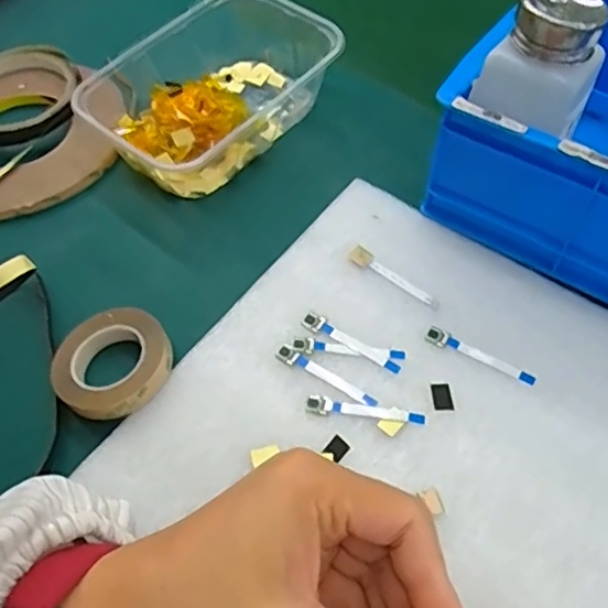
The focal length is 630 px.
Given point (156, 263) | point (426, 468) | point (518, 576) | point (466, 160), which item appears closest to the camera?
point (518, 576)

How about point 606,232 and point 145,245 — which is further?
point 145,245

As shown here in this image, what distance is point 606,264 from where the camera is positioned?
1.107ft

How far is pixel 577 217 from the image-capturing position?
1.072 feet

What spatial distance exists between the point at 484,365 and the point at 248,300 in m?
0.135

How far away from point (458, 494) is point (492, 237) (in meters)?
0.154

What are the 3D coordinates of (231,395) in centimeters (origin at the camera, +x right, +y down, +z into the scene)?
(-3.8, 4.8, 33.0)

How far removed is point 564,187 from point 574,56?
62mm

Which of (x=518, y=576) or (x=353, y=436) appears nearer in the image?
(x=518, y=576)

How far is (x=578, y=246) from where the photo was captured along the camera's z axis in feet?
1.108

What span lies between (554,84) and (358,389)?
17.8 cm

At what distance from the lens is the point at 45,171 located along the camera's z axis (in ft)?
1.397

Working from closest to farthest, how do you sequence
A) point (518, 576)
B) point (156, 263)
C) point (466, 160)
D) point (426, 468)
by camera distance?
point (518, 576), point (426, 468), point (466, 160), point (156, 263)

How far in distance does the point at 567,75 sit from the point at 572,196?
2.31 inches

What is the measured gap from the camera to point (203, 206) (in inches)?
16.40

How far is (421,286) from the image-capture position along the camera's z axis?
362 millimetres

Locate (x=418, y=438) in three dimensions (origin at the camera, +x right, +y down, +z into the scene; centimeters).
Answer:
(5.7, 6.7, 31.3)

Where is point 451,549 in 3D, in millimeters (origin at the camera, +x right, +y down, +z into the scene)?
(65, 109, 279)

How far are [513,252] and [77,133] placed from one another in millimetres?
304

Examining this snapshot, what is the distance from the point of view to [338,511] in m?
0.211

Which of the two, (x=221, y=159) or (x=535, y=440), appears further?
(x=221, y=159)

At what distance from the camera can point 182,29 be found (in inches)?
17.21

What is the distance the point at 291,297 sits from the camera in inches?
14.17
